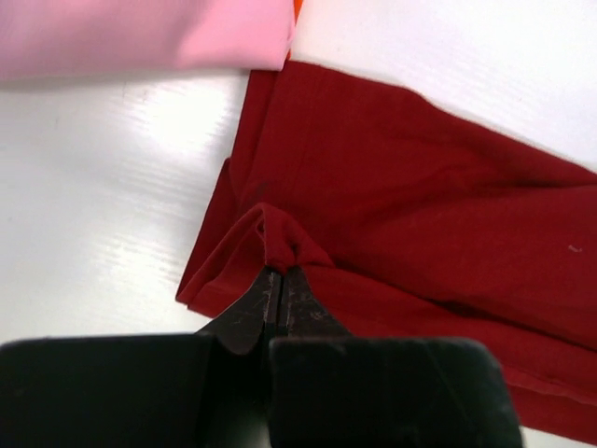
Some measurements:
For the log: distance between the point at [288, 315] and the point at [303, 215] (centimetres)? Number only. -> 12.9
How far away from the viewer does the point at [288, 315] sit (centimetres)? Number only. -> 8.9
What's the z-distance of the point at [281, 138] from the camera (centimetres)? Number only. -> 20.3
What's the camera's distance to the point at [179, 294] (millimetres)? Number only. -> 219
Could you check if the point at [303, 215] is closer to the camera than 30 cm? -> yep
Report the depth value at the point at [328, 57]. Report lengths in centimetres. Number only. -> 20.5
